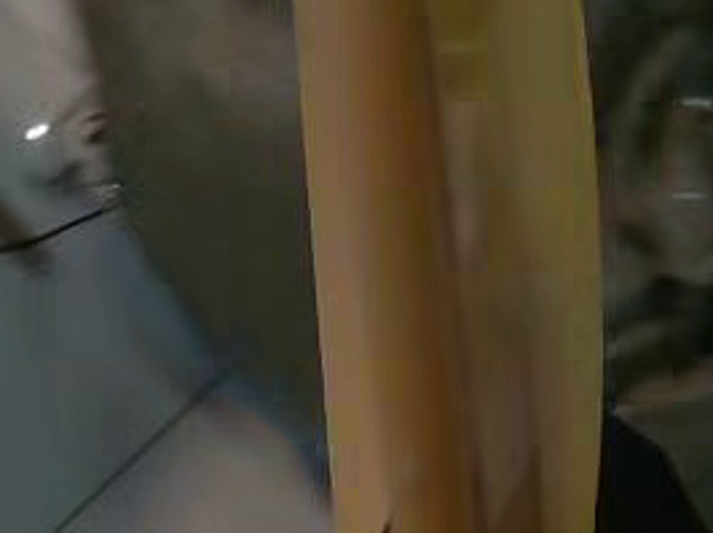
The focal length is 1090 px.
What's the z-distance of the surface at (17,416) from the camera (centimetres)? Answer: 96.2 cm.
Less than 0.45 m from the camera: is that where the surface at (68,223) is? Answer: Nope.
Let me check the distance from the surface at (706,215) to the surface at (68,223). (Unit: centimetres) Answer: 70.1 cm.
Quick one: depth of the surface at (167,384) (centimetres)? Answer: 96.9 cm.
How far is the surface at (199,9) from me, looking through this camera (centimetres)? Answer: 66.8 cm.
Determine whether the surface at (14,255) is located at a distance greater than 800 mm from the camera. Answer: Yep.
